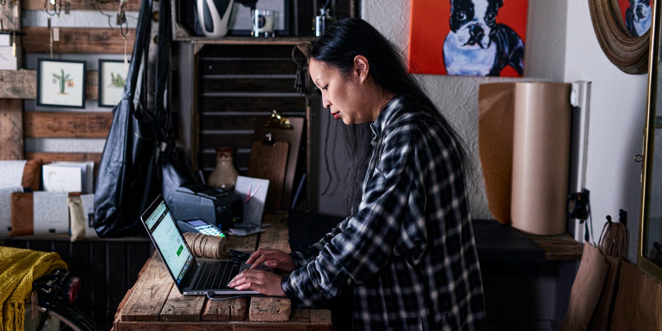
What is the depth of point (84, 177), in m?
2.996
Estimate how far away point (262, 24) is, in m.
2.863
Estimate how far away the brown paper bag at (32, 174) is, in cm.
296.5
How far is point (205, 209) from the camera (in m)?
2.568
